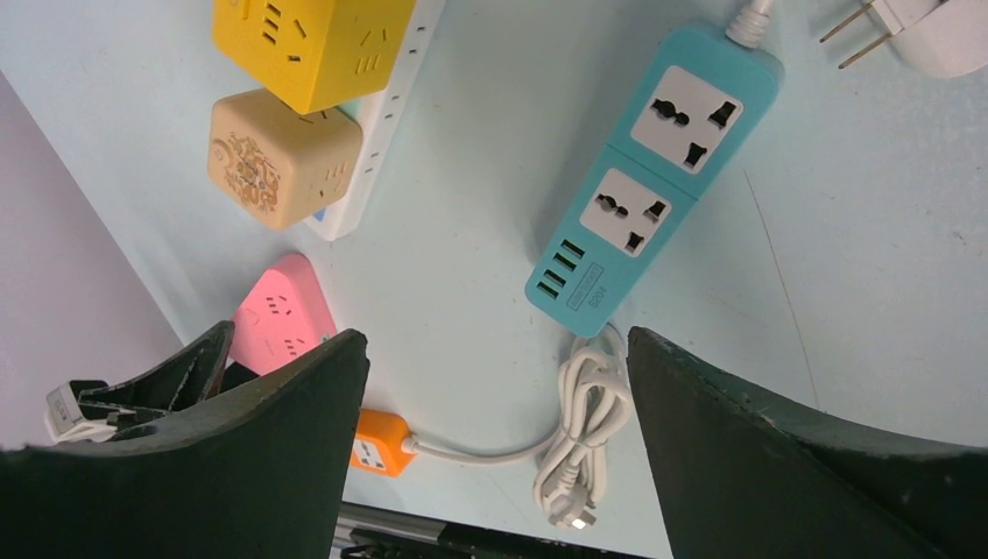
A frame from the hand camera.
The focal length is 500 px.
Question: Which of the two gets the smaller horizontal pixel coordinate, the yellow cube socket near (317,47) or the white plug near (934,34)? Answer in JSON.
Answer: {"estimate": "the yellow cube socket"}

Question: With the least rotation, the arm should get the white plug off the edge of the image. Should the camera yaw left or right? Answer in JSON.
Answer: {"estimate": "left"}

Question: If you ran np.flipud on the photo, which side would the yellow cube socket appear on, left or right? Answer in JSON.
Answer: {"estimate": "left"}

